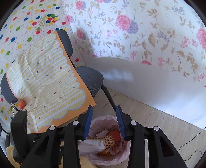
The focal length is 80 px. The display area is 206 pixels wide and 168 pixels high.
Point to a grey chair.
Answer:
(90, 77)

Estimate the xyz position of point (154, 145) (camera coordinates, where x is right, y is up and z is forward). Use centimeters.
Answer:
(4.4, -5.1, 4.6)

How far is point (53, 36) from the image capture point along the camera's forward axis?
1.308ft

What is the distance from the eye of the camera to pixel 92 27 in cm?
51.0

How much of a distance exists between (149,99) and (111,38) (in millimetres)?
580

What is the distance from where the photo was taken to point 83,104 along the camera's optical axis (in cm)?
27.9

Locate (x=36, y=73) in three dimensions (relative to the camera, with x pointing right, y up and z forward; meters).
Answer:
(-0.476, 0.105, 0.404)

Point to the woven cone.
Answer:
(109, 141)

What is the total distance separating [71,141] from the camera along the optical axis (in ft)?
0.167

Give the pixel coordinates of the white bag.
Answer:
[90,144]

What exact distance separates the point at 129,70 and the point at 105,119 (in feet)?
1.307

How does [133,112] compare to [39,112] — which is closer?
[39,112]

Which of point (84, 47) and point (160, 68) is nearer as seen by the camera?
point (160, 68)

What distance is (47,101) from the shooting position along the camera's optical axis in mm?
322

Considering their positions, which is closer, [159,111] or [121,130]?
[121,130]

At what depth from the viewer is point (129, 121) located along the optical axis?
81 mm

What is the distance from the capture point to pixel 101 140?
35.2 cm

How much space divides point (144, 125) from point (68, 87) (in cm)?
63.2

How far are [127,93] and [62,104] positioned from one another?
2.095 ft

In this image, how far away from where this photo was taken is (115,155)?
0.345 meters
